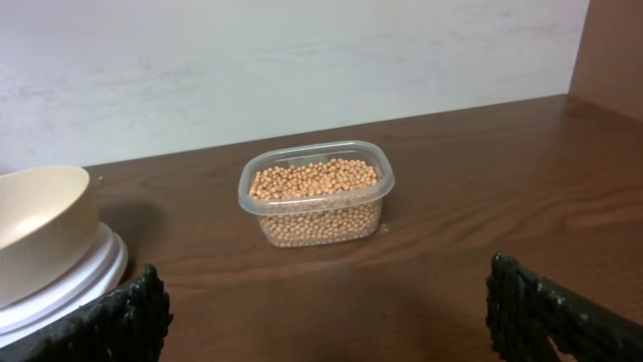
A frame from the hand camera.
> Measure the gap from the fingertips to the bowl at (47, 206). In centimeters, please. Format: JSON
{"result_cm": 40.9}
